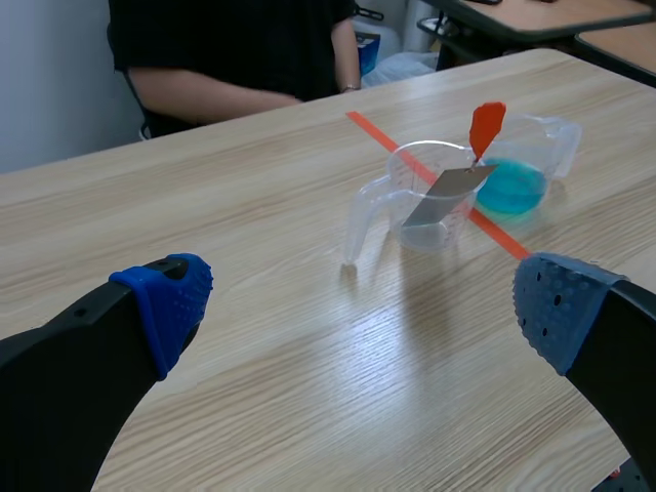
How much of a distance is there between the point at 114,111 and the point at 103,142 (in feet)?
0.240

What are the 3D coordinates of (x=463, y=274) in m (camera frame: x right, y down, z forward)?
(0.134, 0.020, 0.407)

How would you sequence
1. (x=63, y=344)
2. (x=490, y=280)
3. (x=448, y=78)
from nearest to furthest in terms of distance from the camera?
(x=63, y=344) < (x=490, y=280) < (x=448, y=78)

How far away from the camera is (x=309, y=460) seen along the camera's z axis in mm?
283

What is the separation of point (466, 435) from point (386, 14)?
3127 mm

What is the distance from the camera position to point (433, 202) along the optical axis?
0.359 m

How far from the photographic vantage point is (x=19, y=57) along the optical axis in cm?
63.3

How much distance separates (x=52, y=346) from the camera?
6.5cm

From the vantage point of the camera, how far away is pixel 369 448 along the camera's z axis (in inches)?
11.41

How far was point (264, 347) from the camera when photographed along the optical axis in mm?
346

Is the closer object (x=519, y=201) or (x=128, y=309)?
(x=128, y=309)

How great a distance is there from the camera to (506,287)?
15.55 inches

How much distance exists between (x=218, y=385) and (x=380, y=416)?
0.426 ft

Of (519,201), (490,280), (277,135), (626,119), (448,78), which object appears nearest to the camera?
(490,280)

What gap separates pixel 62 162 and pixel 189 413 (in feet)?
1.376

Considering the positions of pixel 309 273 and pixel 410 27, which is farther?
pixel 410 27

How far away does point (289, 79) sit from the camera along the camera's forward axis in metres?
0.786

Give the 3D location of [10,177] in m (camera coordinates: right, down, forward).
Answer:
(-0.409, -0.098, 0.507)

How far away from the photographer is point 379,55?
8.480ft

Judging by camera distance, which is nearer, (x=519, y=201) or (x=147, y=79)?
(x=519, y=201)

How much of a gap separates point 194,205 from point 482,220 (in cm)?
33.7

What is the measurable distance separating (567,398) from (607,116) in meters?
0.538

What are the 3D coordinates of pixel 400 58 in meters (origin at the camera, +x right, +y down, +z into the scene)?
(0.417, -1.186, 2.427)
